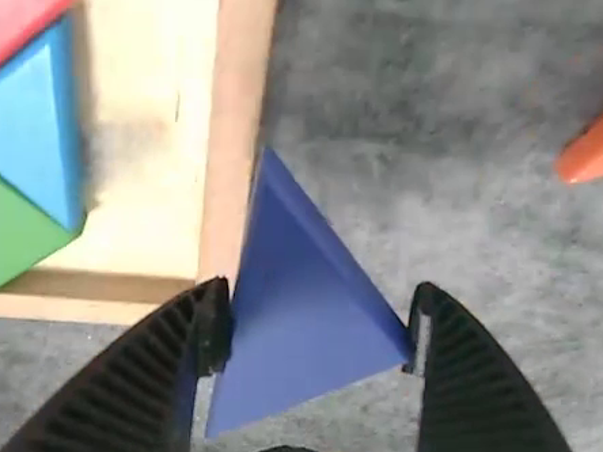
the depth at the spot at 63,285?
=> The depth is 6.1 inches.
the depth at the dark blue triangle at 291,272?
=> The depth is 4.3 inches.
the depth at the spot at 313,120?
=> The depth is 5.2 inches.
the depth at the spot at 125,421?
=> The depth is 3.5 inches.
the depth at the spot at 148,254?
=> The depth is 6.1 inches.
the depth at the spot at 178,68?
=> The depth is 4.7 inches.
